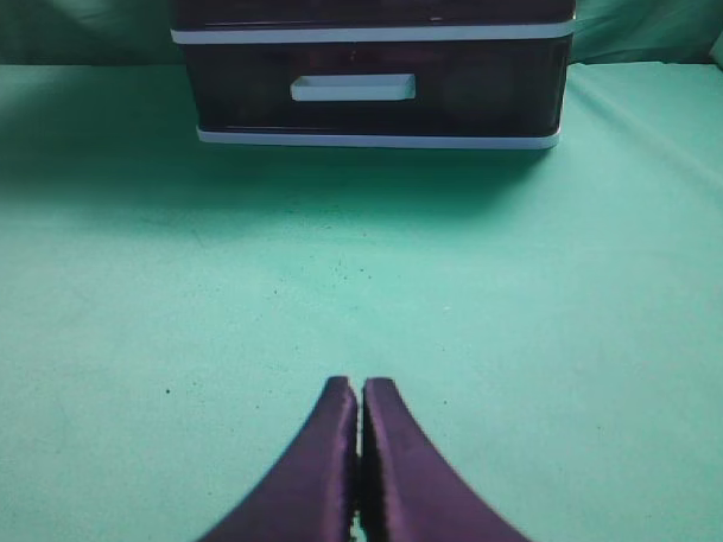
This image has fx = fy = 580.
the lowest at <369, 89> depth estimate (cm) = 45.4
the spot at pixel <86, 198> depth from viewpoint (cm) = 48.8
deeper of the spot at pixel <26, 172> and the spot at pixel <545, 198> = spot at pixel <26, 172>
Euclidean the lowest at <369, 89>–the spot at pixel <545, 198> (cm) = 15.9
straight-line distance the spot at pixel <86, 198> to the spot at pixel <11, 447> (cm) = 24.7
